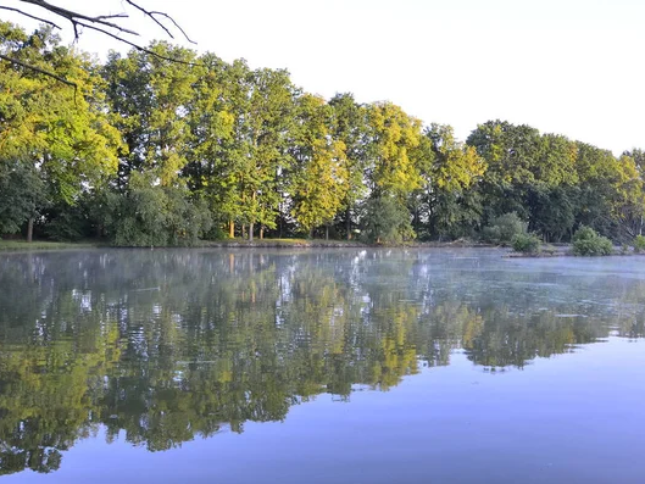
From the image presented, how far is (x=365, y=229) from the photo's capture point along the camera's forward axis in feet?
172

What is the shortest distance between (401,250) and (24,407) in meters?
40.4

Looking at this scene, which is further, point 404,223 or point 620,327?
point 404,223

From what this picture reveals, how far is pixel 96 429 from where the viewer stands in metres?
4.72

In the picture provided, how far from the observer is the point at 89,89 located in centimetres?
3814

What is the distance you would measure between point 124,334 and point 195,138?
37.8m

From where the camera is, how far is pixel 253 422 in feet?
16.1

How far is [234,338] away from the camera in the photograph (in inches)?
326

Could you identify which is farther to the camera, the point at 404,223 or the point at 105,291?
the point at 404,223

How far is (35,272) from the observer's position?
18602 mm

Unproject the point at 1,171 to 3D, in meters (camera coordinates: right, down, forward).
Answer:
(-15.42, -3.40, 31.75)

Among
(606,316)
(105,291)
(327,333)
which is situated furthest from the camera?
(105,291)

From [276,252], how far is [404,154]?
21712 millimetres

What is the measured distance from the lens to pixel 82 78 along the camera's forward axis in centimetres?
3761

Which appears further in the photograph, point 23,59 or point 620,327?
point 23,59

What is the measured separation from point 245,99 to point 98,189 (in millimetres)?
12770

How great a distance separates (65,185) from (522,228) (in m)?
34.7

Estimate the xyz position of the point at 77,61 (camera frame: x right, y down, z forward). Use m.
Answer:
(-13.69, -10.08, 36.77)

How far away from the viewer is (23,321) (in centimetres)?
949

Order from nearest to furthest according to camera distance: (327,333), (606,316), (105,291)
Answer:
(327,333)
(606,316)
(105,291)

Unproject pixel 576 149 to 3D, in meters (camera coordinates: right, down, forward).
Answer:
(27.32, -9.98, 69.52)

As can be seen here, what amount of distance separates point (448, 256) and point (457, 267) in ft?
34.7

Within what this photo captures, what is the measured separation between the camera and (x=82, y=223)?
140 feet
